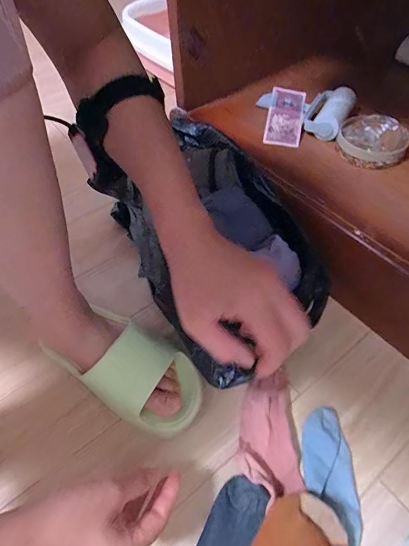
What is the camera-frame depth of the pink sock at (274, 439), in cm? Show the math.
Edge pixels: (254, 380), (272, 502)
Real size parallel to the image plane ~ 15.3 cm
Size in the image = sqrt((272 - 254)**2 + (502 - 380)**2) = 123 px
Focal length ~ 350 px
Depth = focal length * real size / size in the image = 350 * 15.3 / 123 = 43.5 cm
